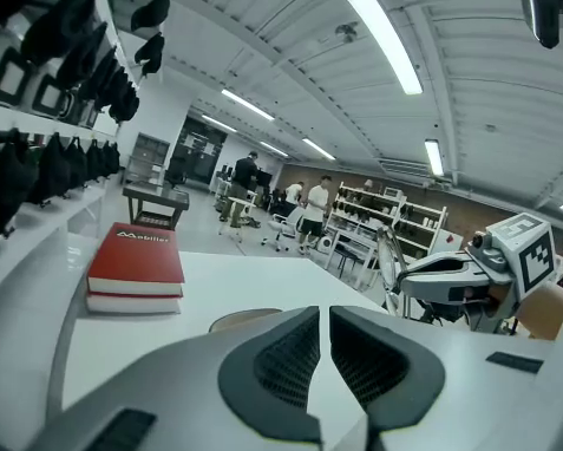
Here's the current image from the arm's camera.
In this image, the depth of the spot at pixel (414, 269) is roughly 18.0 cm.
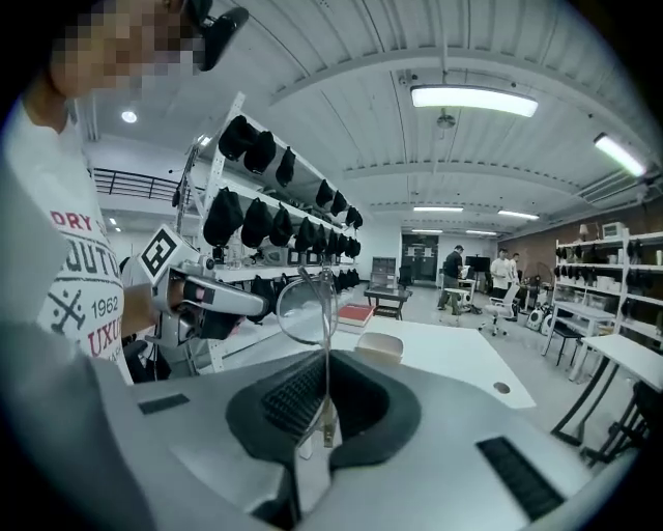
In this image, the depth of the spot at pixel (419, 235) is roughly 474.6 cm.
